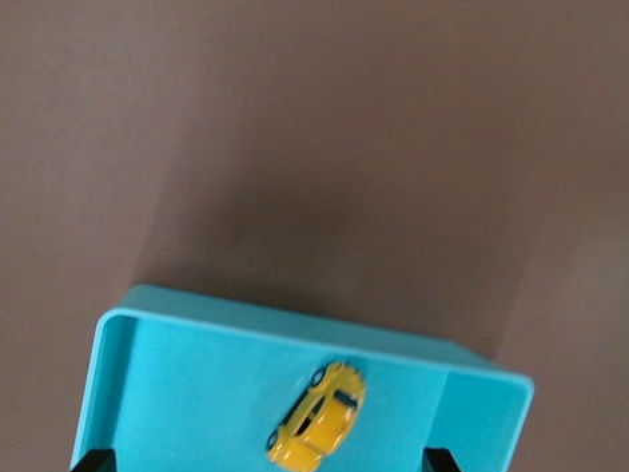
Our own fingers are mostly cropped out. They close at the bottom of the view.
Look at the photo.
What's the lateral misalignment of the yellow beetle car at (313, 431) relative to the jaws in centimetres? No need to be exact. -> right: 2cm
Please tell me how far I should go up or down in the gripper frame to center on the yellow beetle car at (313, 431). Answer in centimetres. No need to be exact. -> down: 10cm
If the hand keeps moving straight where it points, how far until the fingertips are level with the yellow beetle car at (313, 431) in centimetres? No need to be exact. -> approx. 25cm
